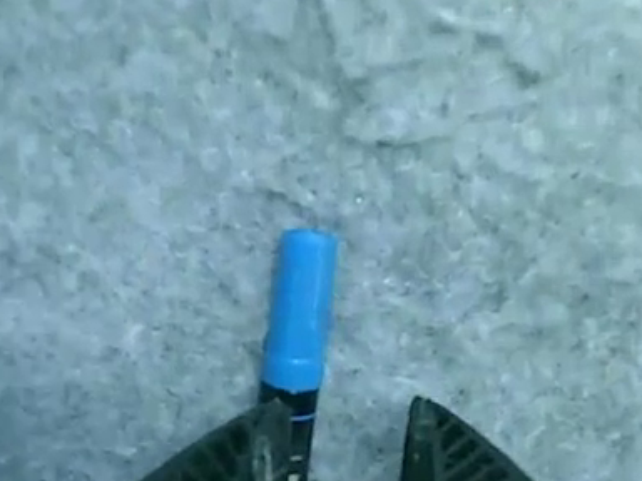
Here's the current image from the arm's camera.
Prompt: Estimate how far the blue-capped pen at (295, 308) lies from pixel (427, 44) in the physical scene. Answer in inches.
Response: approx. 1.8 inches

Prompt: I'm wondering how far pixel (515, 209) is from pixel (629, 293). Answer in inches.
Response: approx. 0.9 inches

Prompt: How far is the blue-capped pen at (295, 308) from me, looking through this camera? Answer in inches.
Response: approx. 4.7 inches

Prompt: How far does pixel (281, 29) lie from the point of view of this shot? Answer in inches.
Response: approx. 4.7 inches

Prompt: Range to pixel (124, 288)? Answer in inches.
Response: approx. 5.0 inches

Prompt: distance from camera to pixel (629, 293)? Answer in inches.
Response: approx. 4.8 inches

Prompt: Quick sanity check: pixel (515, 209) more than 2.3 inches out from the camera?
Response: yep

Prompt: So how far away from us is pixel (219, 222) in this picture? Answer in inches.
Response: approx. 4.9 inches

